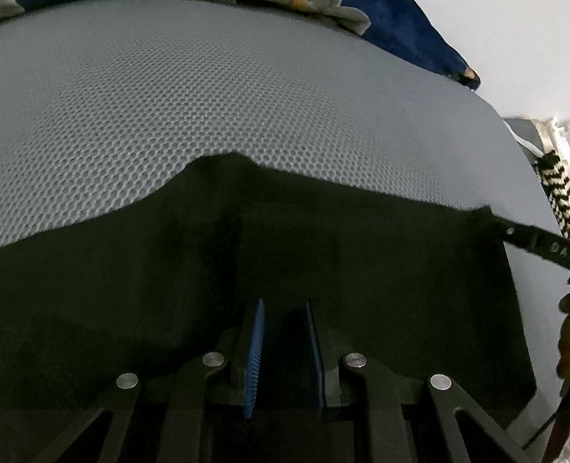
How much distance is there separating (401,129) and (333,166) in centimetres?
12.4

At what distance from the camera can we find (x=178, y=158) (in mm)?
161

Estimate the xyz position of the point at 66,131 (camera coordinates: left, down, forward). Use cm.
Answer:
(14.7, -6.8, 14.0)

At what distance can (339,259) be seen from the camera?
155mm

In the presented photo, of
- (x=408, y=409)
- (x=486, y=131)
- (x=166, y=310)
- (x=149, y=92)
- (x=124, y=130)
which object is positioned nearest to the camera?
(x=408, y=409)

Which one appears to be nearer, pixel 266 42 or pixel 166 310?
pixel 166 310

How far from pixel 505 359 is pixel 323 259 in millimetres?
196

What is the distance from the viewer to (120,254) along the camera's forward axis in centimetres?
11.6

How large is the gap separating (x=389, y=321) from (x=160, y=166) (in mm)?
164

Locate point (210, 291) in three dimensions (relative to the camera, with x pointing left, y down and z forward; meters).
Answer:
(0.033, 0.027, 0.120)

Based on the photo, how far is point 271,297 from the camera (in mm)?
130

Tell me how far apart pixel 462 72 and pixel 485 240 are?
47.0 cm

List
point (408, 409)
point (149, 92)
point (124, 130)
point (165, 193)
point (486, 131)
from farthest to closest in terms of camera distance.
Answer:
point (486, 131) > point (149, 92) > point (124, 130) > point (165, 193) > point (408, 409)

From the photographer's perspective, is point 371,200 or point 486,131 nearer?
point 371,200

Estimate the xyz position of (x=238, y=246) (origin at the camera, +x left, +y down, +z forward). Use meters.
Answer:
(0.022, 0.007, 0.132)

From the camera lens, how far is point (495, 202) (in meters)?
0.295

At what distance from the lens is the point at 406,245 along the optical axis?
0.594 ft

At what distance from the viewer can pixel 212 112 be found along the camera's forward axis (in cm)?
18.7

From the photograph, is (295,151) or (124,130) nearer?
(124,130)

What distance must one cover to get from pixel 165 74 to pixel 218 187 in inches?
5.28

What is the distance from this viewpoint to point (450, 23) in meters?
0.407

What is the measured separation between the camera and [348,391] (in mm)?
69

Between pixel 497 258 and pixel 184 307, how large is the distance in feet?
0.839
